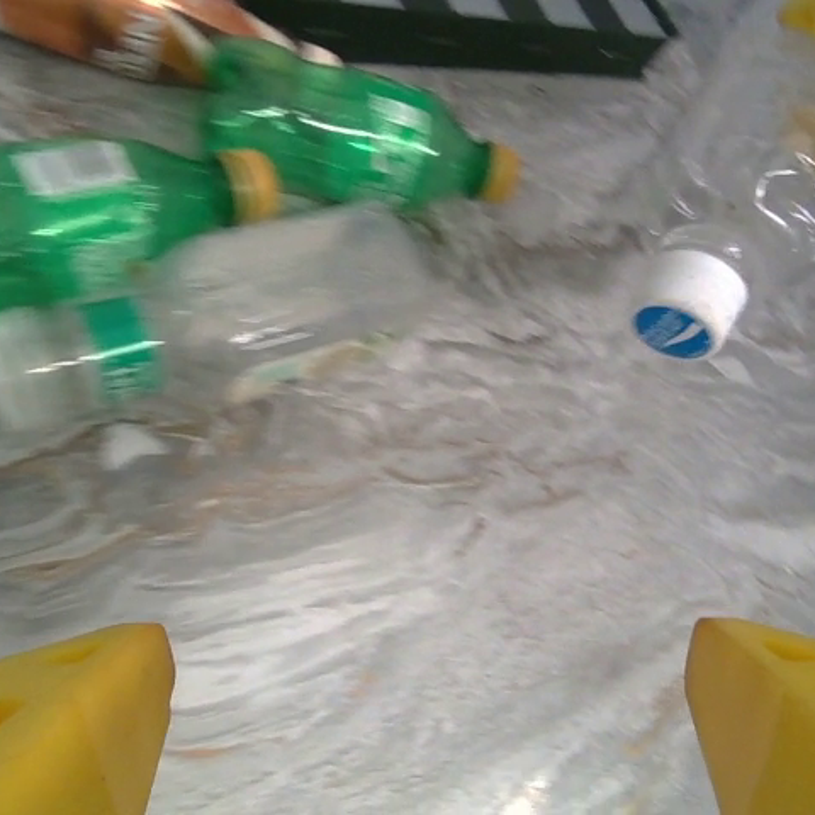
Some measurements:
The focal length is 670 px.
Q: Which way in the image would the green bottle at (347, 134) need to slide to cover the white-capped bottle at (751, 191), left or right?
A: right
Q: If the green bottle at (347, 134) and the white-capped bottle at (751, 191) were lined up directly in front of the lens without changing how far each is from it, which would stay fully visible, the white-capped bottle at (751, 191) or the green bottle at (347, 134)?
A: the white-capped bottle
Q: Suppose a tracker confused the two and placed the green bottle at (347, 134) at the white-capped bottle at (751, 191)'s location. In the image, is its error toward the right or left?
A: right
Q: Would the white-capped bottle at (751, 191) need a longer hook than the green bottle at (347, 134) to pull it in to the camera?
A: no
